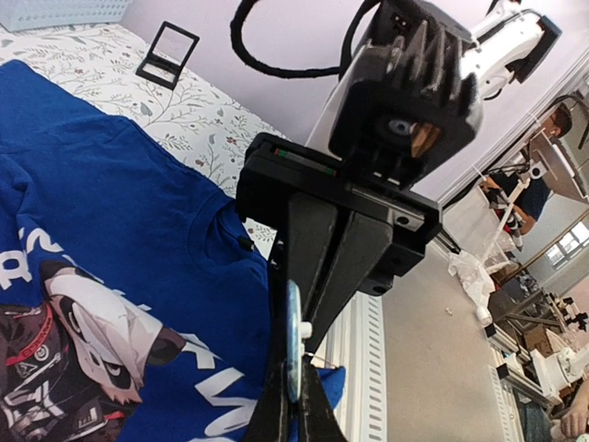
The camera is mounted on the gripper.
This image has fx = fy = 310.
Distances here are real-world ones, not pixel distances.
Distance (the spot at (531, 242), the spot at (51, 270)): 187.0 in.
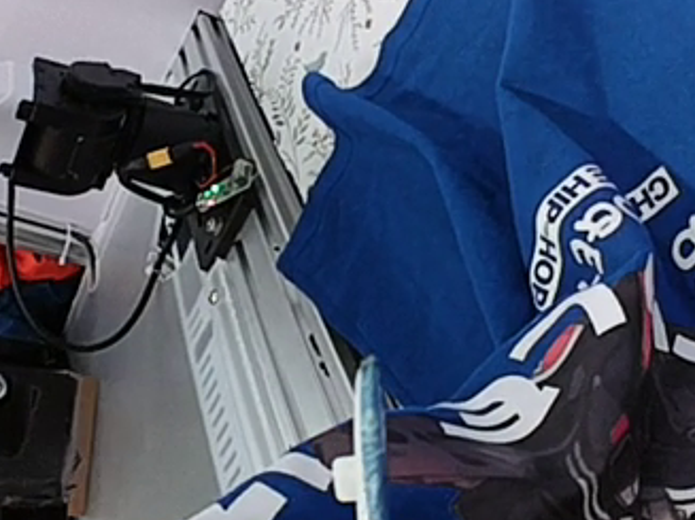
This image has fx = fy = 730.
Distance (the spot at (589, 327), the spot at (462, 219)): 3.9 in.
